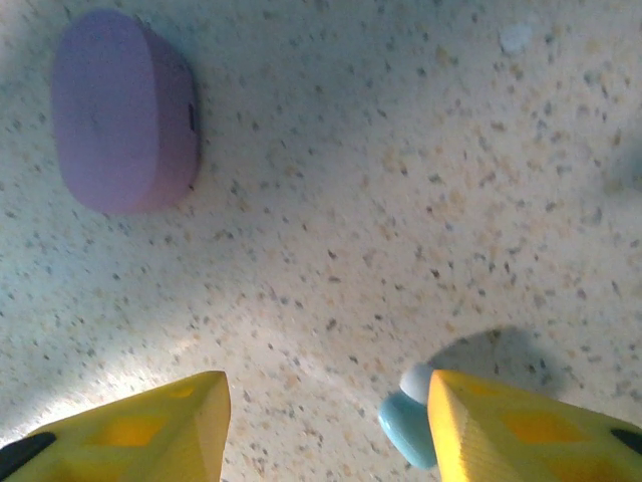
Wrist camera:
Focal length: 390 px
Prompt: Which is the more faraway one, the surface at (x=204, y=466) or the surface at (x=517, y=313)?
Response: The surface at (x=517, y=313)

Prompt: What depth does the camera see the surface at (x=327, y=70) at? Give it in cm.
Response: About 11.7 cm

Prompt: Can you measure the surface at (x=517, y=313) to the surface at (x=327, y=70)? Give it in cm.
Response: About 8.8 cm

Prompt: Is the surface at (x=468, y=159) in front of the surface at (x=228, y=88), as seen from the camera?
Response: Yes

